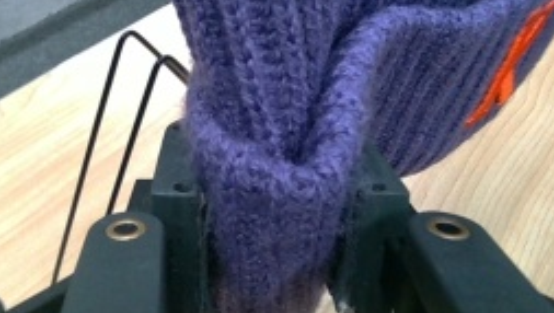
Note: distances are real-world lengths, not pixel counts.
The direct distance between point [478, 305] and point [134, 228] works out to 2 inches.
The distance between the lens and point [478, 305] is 2 inches.
The image puts point [114, 149] at a depth of 15 inches.
From where the picture was taken, point [340, 58] is about 3 inches away.
